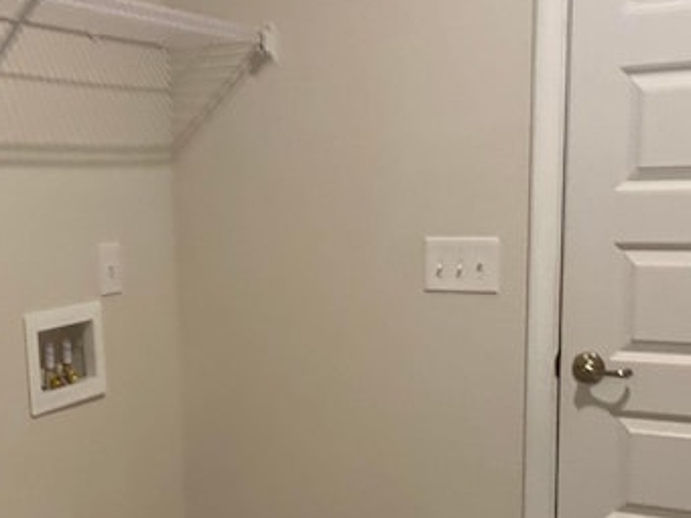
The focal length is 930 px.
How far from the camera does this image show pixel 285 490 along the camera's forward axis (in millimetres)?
2371

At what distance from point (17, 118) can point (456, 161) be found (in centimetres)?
96

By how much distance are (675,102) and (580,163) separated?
211 millimetres

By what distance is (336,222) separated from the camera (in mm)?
2258

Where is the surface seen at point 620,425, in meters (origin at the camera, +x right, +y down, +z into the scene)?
(0.59, 0.36, 2.06)

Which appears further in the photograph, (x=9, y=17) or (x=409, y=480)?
(x=409, y=480)

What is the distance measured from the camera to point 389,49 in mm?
2180

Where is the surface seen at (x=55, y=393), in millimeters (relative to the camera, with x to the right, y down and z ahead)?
(-645, 298, 1998)

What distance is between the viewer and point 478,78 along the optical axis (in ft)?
6.94

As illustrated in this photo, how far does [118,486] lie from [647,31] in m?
1.56

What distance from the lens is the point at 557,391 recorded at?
210 cm

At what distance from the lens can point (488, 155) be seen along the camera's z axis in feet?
6.94

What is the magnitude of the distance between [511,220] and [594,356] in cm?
34

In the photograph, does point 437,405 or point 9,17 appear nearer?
point 9,17

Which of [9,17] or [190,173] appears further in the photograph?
[190,173]

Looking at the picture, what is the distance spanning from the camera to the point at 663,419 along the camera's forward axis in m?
2.04

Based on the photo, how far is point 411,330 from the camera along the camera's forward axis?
221 centimetres

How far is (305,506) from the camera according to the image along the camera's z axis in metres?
2.35

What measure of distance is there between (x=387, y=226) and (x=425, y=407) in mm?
437

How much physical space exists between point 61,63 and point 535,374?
1.25 m

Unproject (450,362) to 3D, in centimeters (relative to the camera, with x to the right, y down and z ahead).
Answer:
(24, 24, 218)
